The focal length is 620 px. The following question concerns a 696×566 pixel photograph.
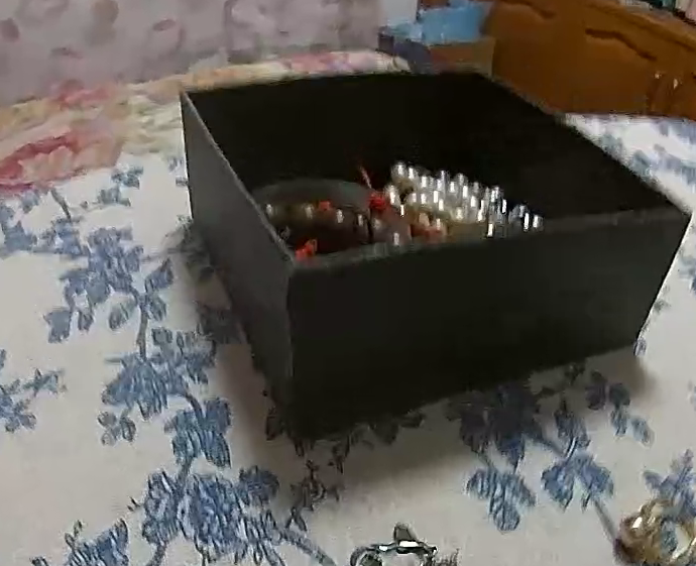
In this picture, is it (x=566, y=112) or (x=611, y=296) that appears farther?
(x=566, y=112)

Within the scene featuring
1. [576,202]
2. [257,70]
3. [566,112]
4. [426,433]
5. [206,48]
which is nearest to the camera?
[426,433]

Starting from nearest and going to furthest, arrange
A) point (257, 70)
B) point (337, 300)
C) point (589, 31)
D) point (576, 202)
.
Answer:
point (337, 300), point (576, 202), point (257, 70), point (589, 31)

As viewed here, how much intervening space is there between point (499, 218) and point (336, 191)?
0.07 meters

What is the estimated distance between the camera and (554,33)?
1653mm

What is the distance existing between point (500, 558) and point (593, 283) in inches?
3.26

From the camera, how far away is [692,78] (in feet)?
4.21

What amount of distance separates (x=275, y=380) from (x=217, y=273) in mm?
69

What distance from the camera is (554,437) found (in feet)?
0.55

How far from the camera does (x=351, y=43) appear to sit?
7.101 feet

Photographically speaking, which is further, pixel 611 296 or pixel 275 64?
pixel 275 64

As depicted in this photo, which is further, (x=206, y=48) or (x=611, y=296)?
(x=206, y=48)

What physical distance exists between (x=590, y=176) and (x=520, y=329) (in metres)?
0.08

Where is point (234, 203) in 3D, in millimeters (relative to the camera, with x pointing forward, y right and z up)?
(165, -30, 22)

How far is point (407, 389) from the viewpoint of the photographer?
0.545ft

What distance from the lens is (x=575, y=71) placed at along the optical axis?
161.7 centimetres

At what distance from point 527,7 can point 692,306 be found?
1776mm

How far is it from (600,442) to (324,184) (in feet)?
0.48

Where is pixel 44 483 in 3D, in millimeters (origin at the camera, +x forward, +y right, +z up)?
(146, -82, -50)

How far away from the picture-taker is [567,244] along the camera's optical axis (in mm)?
156

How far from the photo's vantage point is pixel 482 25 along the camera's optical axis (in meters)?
1.88

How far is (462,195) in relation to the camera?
242mm

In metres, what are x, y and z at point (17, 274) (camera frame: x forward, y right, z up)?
(0.222, -0.130, 0.009)
